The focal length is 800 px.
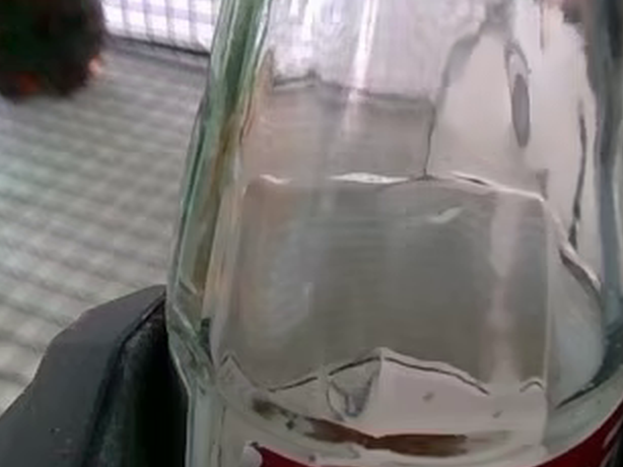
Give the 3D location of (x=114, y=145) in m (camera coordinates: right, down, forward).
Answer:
(-0.081, -0.036, 0.333)

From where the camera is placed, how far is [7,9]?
12.96 inches

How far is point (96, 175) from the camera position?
1.024 ft

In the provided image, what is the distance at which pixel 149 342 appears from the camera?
79 mm

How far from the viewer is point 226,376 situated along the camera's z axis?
0.234ft

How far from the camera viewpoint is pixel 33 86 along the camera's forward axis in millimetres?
354

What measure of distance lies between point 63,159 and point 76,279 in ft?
0.26

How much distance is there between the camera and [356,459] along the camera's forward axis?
2.65 inches

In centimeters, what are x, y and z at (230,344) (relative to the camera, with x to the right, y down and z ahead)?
(-0.7, 1.0, 7.1)

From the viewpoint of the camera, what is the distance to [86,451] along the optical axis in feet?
0.21

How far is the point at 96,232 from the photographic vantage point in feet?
0.92

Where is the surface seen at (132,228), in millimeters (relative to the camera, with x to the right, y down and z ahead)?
(-63, -2, 284)

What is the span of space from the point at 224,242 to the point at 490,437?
0.03 m

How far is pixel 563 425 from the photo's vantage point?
0.228 ft
